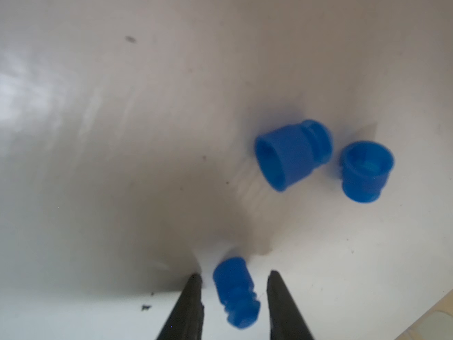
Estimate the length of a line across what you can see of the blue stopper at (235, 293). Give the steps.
Actual span ≈ 1.4 cm
Edge pixels: (219, 299), (253, 287)
Apparent span = √((253 - 219)² + (299 - 287)²) = 36 px
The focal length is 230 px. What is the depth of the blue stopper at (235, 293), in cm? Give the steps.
Distance from the camera = focal length × actual span / apparent span = 230 × 1.4 / 36 = 8.9 cm
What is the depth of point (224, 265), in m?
0.10
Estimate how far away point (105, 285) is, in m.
0.08
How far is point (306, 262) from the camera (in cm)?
13.2
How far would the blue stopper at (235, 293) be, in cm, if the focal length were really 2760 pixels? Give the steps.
Distance from the camera = focal length × actual span / apparent span = 2760 × 1.4 / 36 = 107.3 cm
